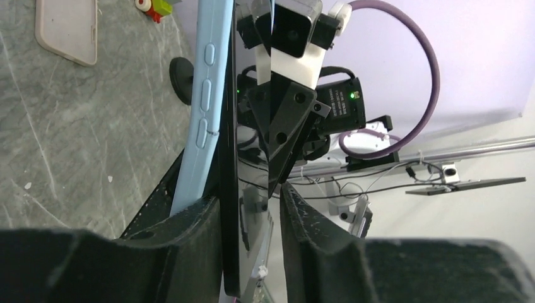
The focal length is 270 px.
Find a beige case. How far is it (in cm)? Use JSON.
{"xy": [65, 17], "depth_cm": 36.0}
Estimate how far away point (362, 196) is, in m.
0.90
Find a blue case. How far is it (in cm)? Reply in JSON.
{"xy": [214, 15], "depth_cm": 9.9}
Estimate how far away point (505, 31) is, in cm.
67.5
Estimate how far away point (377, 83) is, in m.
0.75
